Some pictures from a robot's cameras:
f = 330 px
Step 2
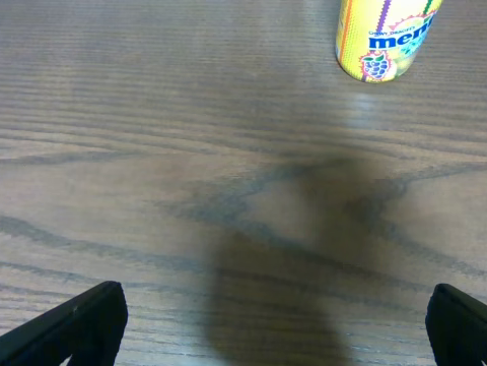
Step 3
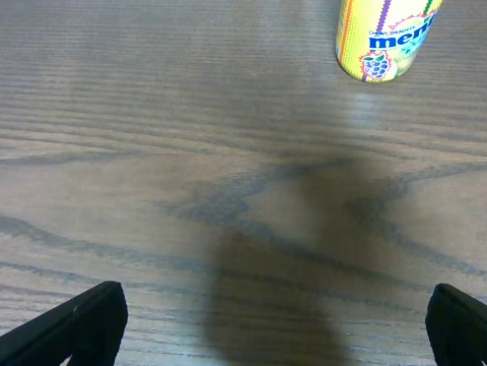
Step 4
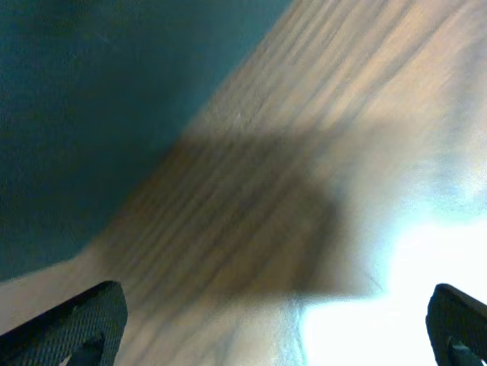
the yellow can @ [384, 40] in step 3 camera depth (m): 0.189
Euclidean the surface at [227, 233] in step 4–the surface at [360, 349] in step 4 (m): 0.078
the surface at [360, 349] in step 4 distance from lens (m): 0.140
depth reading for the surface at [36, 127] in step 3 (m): 0.251
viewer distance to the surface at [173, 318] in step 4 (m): 0.155
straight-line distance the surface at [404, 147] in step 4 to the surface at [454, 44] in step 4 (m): 0.049
